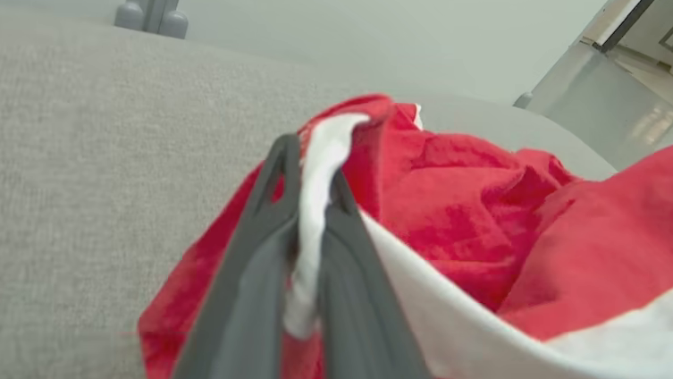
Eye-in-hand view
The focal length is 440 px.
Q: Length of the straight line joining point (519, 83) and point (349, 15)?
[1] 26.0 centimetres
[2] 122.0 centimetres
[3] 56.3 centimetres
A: 3
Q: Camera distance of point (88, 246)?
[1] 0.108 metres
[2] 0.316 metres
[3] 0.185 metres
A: 3
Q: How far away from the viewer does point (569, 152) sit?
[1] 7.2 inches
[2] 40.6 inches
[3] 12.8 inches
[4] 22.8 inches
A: 4
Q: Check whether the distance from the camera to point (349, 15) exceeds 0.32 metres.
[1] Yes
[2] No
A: 1
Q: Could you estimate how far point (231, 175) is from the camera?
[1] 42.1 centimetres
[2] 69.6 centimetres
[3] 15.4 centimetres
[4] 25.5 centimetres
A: 4
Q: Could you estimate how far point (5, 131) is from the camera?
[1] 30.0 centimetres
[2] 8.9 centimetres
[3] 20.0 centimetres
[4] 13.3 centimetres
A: 3
